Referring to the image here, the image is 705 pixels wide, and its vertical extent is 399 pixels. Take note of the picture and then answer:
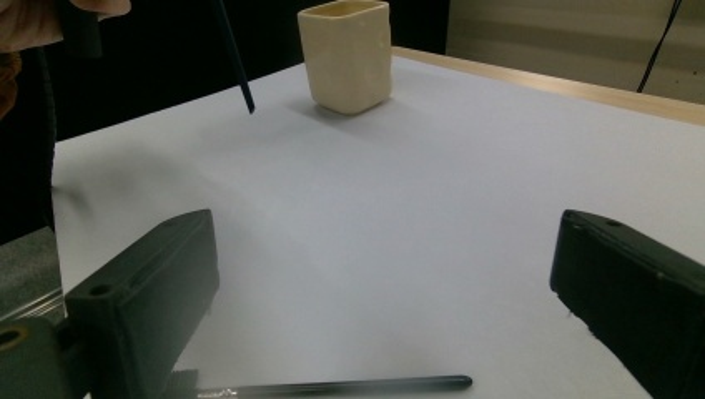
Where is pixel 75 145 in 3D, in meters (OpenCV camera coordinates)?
(-0.361, -0.070, 0.467)

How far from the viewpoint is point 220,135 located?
16.97 inches

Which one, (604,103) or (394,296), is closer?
(394,296)

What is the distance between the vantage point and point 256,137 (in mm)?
414

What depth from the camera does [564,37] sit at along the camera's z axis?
1.296 meters

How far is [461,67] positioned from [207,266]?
1.865 feet

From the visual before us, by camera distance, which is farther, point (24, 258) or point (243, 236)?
point (24, 258)

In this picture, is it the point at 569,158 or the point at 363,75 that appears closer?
the point at 569,158

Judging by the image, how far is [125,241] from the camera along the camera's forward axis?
291 millimetres

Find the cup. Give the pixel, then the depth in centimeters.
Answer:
(348, 55), 38.0 centimeters

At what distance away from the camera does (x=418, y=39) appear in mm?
1291

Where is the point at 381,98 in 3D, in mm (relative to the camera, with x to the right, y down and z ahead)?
(36, -120, 434)

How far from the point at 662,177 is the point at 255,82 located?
1.716ft

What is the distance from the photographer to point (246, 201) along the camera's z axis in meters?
0.315

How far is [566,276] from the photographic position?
80 mm

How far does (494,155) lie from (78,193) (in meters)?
0.410

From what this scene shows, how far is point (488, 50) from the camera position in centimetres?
152.0

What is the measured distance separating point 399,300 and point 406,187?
11.5 centimetres
